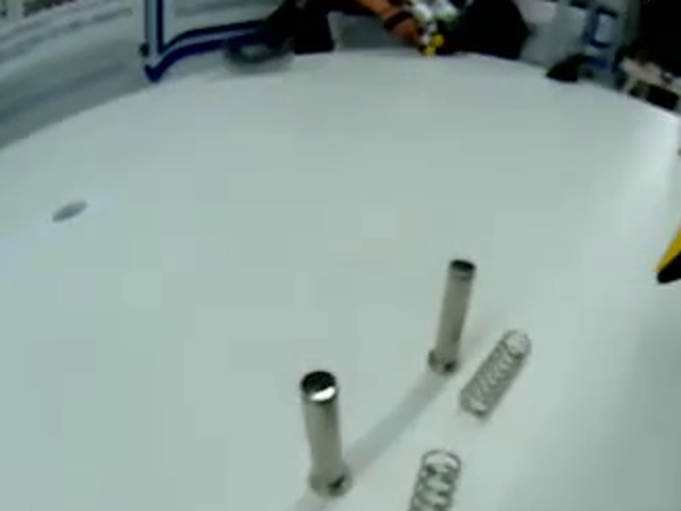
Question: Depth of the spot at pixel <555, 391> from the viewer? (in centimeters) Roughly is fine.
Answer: ~19 centimeters.

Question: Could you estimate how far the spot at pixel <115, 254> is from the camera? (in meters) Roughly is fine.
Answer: ~0.30 meters.

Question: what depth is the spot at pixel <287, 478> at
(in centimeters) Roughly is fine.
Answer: ~16 centimeters.

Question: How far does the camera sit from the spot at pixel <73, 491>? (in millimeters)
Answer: ~147 millimeters.

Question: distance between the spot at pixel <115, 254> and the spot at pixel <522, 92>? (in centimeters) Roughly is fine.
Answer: ~88 centimeters.

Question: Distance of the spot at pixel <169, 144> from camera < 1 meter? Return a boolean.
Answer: True

